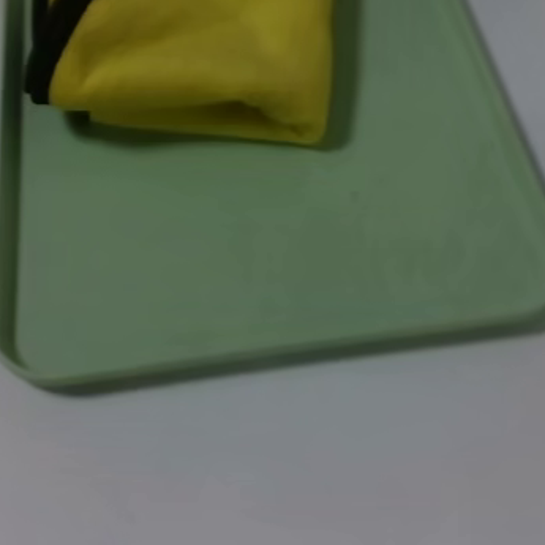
> What's the straight-line gap from fingertip to the tray at x=256, y=261?
~0.329 m
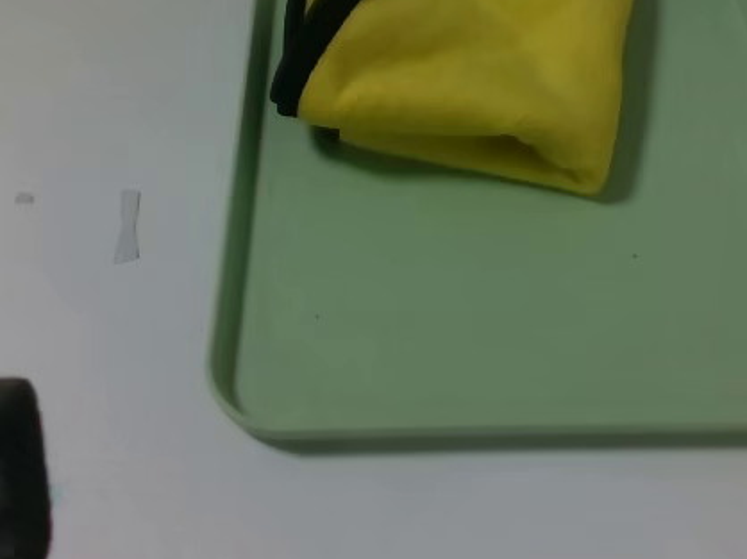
> What's the straight-line gap from fingertip to the tray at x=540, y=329?
~0.324 m
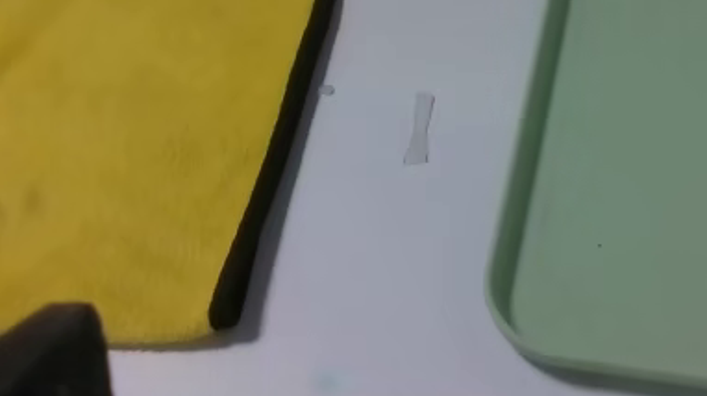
> What's the straight-line gap from fingertip to the towel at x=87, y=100?
~0.435 m
